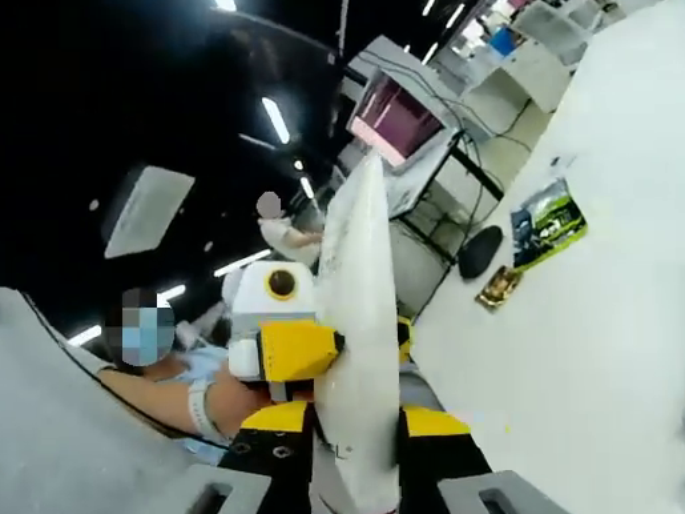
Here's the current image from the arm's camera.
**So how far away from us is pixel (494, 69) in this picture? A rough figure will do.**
Somewhere near 2.13 m.

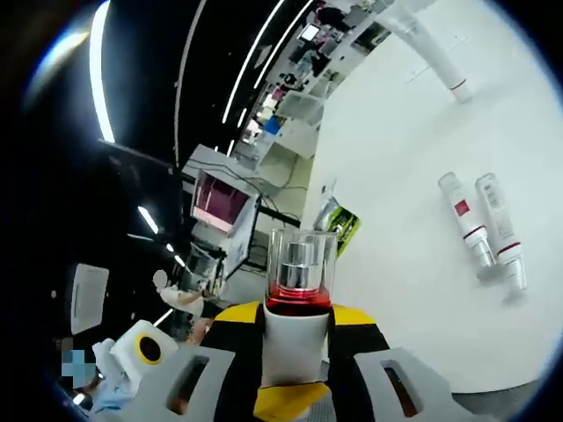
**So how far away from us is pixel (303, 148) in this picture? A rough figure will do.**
Somewhere near 2.79 m.

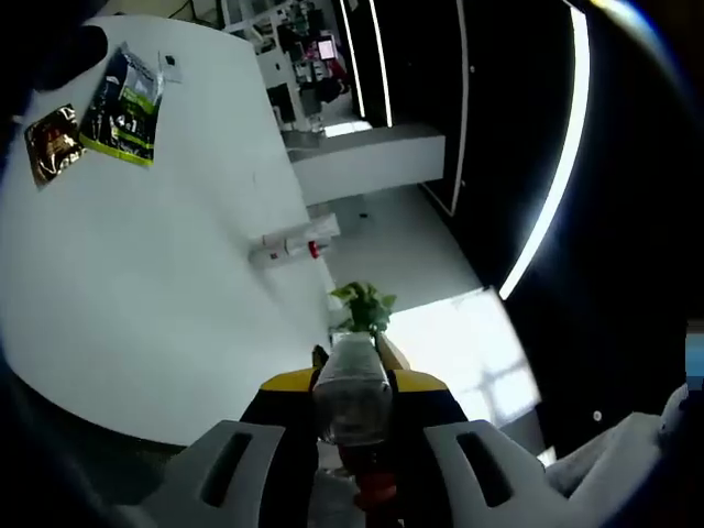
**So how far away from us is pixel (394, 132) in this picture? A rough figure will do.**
Somewhere near 2.88 m.

